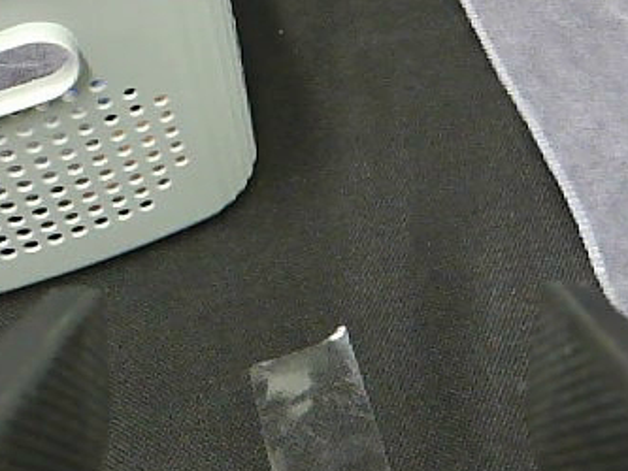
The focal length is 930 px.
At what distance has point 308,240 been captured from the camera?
0.44m

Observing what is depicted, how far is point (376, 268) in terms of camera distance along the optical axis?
1.397 ft

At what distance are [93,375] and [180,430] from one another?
28.8 cm

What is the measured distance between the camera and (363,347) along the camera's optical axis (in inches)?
15.98

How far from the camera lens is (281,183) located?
0.46 m

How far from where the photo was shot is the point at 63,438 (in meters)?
0.10

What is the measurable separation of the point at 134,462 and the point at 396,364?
11.3 centimetres

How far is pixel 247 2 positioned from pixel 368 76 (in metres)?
0.09

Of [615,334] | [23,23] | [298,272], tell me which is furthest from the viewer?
[298,272]

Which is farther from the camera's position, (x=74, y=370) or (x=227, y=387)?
(x=227, y=387)

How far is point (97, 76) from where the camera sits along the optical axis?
0.34 metres

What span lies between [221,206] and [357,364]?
0.326 feet

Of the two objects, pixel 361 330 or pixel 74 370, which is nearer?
pixel 74 370

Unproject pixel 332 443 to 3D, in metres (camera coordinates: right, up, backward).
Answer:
(0.007, -0.081, -0.385)

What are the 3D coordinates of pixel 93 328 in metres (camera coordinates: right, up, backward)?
(-0.026, -0.011, -0.114)

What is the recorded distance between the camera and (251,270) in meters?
0.43

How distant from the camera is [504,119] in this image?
1.528ft
